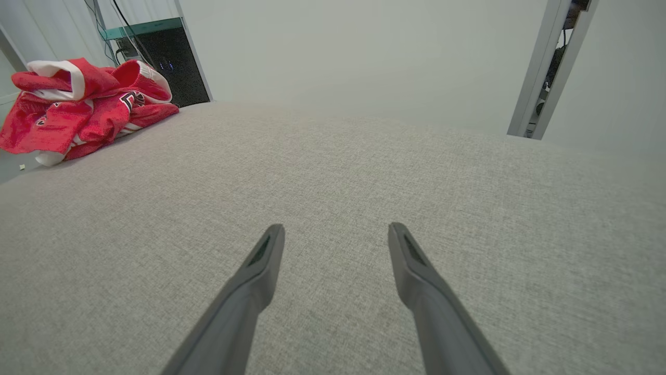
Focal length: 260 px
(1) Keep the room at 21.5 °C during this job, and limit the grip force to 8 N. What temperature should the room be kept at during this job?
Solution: The room should be kept at 21.5 °C.
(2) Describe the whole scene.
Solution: Two gripper fingers reach over a plain, light grey surface that is mostly empty. A crumpled red and white cloth lies at the far left, near a dark box-like object with a green top. Pale panels stand behind the surface, with a narrow gap between them on the right.
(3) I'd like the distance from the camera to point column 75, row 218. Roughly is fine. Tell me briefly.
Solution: Close to 22 cm.
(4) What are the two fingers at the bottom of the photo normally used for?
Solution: They are used to grip and hold objects.
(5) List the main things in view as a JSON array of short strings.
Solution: ["red and white cloth", "two gripper fingers", "light grey surface", "pale panels", "dark box-like object with a green top", "cables"]
